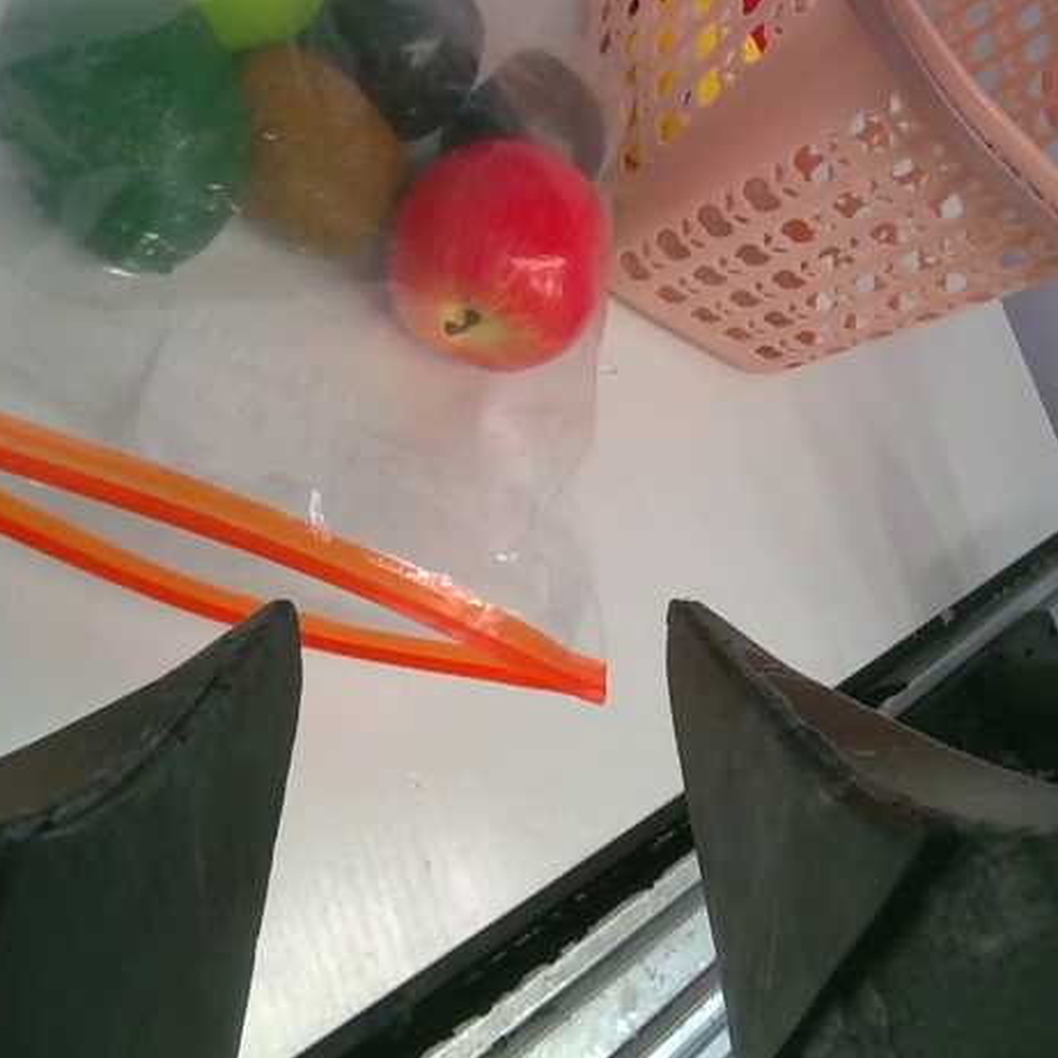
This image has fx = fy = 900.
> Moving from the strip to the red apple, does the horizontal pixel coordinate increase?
yes
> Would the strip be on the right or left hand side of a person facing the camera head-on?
right
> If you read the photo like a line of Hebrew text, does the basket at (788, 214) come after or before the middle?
before
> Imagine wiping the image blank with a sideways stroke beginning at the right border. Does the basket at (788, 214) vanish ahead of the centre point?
yes
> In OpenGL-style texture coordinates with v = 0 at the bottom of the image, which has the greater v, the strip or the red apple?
the red apple
